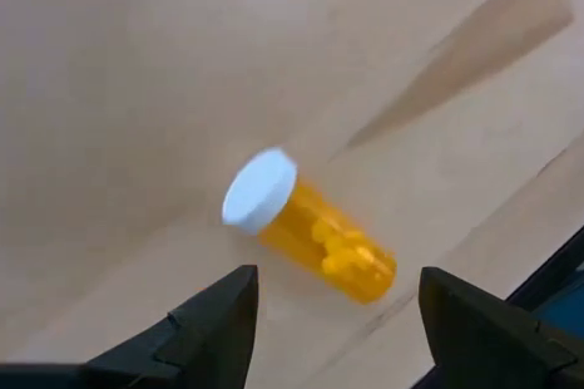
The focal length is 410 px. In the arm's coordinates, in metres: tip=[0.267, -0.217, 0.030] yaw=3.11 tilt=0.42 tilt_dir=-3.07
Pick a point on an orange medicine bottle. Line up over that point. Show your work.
Orange medicine bottle: at (320, 242)
Spot straight below the gripper: (306, 251)
Error right in the image ≈ 0.005 m
Error up in the image ≈ 0.002 m
Image right, in the arm's axes = (cos(yaw), sin(yaw)) = (cos(3.11), sin(3.11)) = (-1.000, 0.032)
Image up, in the arm's axes = (-sin(yaw), cos(yaw)) = (-0.032, -1.000)
Move = error right · image right + error up · image up = 0.005 · (-1.000, 0.032) + 0.002 · (-0.032, -1.000) = (-0.005, -0.002) m
Goal = tip + move = (0.267, -0.217) + (-0.005, -0.002) = (0.262, -0.219) m
Length of the move = √((-0.005)² + (-0.002)²) = 0.005 m
Lined up before moving (within 0.02 m)? 0.005 < 0.02, so yes
